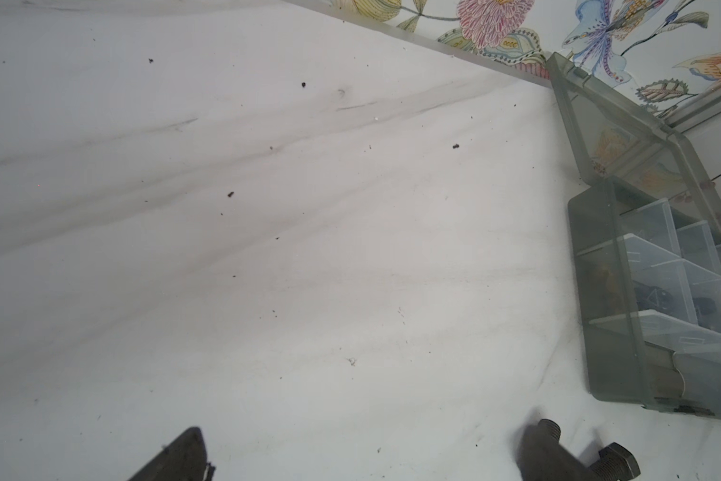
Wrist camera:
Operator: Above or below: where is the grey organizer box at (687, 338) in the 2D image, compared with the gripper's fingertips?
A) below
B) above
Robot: B) above
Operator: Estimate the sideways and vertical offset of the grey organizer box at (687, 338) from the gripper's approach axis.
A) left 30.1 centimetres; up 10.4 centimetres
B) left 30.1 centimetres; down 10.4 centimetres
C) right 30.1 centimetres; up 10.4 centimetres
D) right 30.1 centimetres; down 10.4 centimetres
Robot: D) right 30.1 centimetres; down 10.4 centimetres
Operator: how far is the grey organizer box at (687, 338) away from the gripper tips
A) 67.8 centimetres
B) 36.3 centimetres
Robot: B) 36.3 centimetres
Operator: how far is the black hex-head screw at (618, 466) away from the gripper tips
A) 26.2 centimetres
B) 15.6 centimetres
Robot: A) 26.2 centimetres
